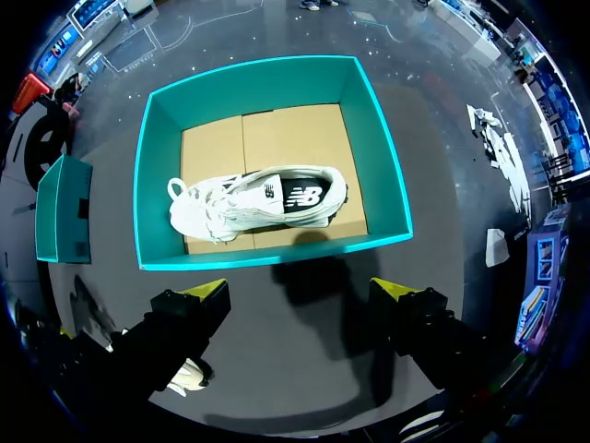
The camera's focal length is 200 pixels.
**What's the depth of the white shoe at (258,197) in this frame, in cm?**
approximately 25.1 cm

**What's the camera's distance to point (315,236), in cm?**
approximately 34.5 cm

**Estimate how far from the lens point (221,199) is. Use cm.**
approximately 25.9 cm

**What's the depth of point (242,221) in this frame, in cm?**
approximately 24.9 cm

